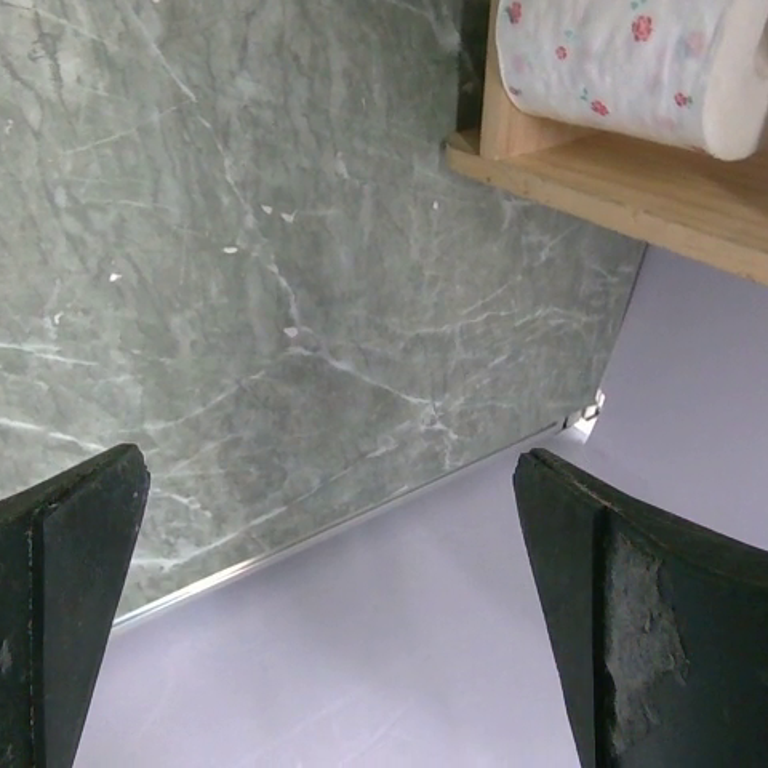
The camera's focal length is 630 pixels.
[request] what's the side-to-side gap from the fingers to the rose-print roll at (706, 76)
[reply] 141 mm to the right.
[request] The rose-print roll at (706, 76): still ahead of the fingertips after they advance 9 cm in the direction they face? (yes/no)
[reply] Yes.
